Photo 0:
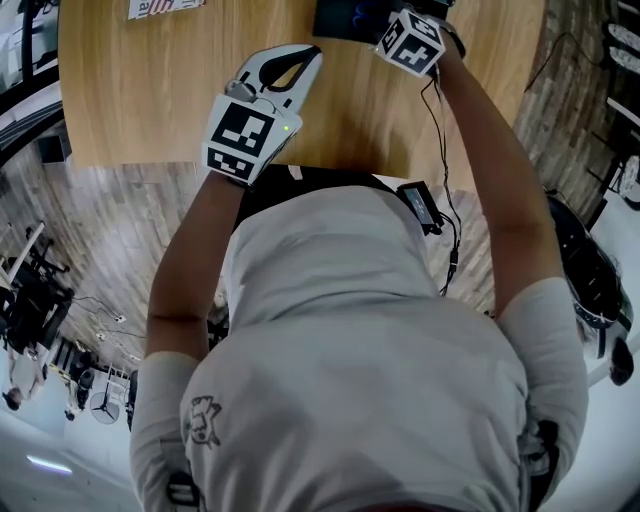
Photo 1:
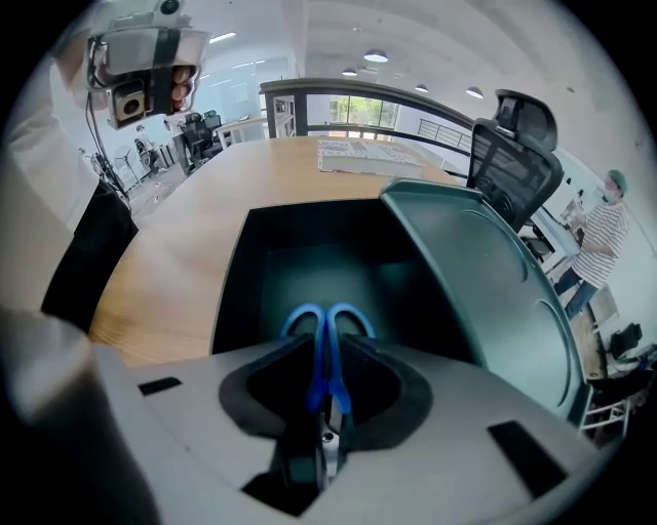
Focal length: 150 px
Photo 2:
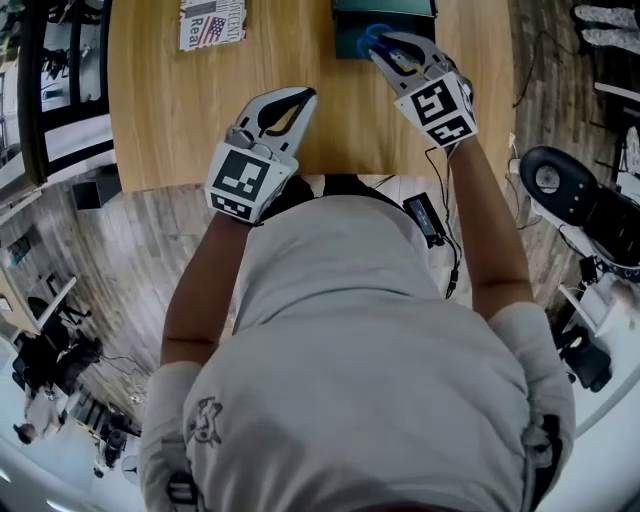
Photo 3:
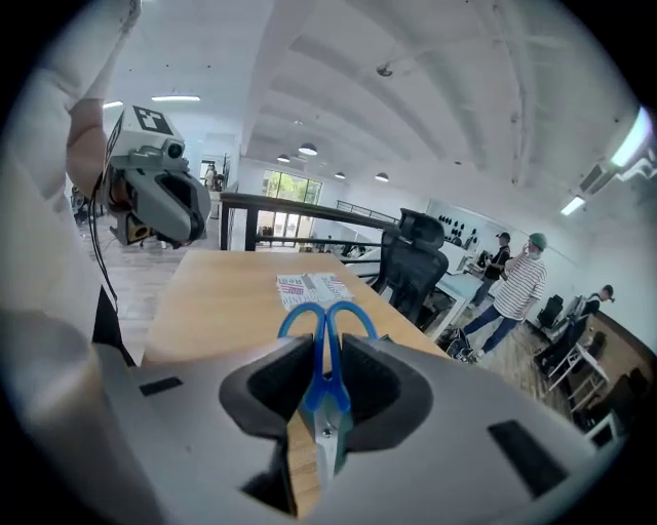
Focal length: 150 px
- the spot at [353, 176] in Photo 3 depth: 600 cm
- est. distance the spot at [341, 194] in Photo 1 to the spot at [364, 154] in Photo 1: 14 cm
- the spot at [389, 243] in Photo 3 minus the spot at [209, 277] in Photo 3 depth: 51 cm
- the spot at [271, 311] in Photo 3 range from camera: 43 cm
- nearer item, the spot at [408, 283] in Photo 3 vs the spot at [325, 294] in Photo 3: the spot at [325, 294] in Photo 3
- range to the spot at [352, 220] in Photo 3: 118 cm
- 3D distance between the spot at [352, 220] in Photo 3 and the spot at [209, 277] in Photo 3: 102 cm
